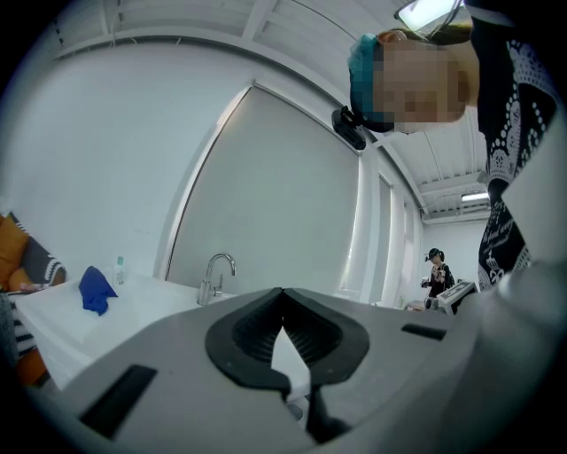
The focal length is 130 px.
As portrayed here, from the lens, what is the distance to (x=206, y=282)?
0.520 m

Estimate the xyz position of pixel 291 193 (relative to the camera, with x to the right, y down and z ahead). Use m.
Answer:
(0.085, -0.253, 1.052)

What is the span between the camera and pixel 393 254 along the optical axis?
1.757 m

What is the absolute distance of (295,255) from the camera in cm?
102.5

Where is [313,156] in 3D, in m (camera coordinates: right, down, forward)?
(0.313, -0.674, 1.205)

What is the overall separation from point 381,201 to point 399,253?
889 millimetres

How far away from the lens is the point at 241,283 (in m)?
0.817

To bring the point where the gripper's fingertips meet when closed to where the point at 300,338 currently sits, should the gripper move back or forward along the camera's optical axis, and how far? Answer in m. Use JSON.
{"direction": "back", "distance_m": 0.032}

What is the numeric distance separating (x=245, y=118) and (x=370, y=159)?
5.271 feet

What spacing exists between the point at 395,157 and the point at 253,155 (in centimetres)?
216.6

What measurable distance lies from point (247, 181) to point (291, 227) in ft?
1.555

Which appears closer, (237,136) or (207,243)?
(207,243)

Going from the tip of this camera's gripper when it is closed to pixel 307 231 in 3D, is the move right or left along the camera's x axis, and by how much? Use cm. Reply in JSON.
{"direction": "right", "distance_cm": 21.4}

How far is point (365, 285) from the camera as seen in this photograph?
117.8cm

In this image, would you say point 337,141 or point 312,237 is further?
point 337,141

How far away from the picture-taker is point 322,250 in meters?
1.159

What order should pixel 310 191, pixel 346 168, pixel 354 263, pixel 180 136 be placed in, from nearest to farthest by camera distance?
pixel 180 136 < pixel 310 191 < pixel 354 263 < pixel 346 168

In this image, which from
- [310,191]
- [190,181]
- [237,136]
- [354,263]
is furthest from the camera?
[354,263]

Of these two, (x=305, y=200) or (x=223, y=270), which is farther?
(x=305, y=200)

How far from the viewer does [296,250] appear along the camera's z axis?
1.031 meters

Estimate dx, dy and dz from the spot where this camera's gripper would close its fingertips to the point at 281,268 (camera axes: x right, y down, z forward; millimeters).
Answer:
(-8, 266, 849)

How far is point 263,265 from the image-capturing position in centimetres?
89.8

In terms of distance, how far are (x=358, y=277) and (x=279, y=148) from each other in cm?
146.4

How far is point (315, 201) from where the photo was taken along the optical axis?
45.80 inches

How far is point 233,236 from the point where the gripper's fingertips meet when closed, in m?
0.779

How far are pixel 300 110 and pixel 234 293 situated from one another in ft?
6.088

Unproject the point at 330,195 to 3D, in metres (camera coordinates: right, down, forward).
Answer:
(0.483, -0.294, 1.260)
